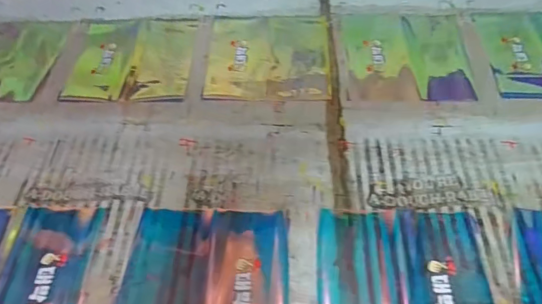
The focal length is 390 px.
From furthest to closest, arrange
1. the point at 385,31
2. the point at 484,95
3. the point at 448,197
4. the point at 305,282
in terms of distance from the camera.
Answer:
the point at 385,31 → the point at 484,95 → the point at 448,197 → the point at 305,282

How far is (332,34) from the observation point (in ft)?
3.356

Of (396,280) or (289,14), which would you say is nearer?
(396,280)

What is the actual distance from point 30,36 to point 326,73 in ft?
2.690

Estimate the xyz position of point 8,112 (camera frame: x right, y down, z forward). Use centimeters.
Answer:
(-60.0, -8.9, 88.6)

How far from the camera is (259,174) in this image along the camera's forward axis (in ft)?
2.641

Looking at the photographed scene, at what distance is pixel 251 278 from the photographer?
0.687 meters

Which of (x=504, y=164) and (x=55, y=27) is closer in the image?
(x=504, y=164)

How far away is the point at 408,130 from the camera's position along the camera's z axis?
2.819 feet

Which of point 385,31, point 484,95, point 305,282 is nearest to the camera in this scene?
point 305,282

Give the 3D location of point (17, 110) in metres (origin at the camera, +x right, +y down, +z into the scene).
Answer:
(-0.578, -0.095, 0.886)

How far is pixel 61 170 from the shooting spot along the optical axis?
82.2cm

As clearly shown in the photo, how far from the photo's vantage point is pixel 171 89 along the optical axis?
0.932 meters

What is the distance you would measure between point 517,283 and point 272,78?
0.643 metres

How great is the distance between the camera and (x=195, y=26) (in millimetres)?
1039

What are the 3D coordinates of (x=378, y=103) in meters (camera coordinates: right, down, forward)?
(0.245, -0.109, 0.901)

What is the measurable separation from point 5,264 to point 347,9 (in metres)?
0.976

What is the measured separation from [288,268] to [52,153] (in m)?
0.562

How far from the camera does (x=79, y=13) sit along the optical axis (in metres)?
1.072

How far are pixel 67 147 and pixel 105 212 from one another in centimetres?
19.2

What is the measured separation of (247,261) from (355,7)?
2.410 feet

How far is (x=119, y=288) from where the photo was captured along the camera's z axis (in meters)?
0.683

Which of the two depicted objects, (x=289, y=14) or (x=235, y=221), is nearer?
(x=235, y=221)
